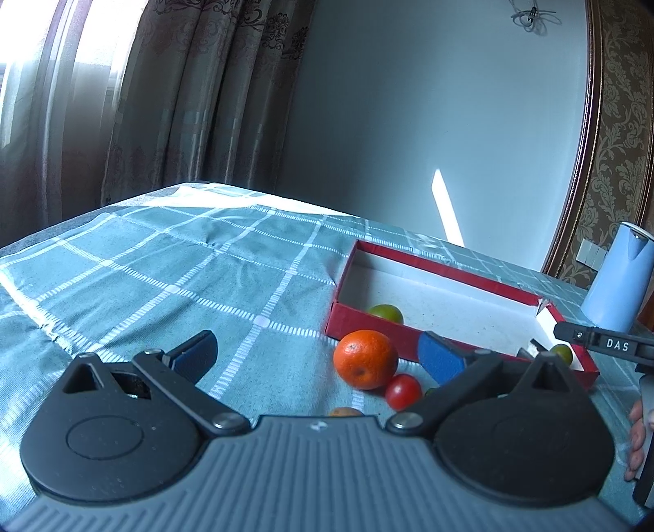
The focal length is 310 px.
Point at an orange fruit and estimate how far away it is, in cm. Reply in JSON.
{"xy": [364, 357], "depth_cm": 19.1}
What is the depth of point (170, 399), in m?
0.07
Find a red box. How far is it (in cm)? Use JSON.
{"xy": [475, 311], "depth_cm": 36.0}
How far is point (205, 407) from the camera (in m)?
0.07
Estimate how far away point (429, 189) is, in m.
1.14
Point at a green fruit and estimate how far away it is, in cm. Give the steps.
Position in the image: (389, 313)
Edges: (372, 307), (402, 317)
Span in pixels = sqrt((402 - 372)^2 + (317 - 307)^2) = 32 px
Real span: about 2.8 cm
Distance = focal length * real span / span in pixels = 310 * 2.8 / 32 = 27.1 cm
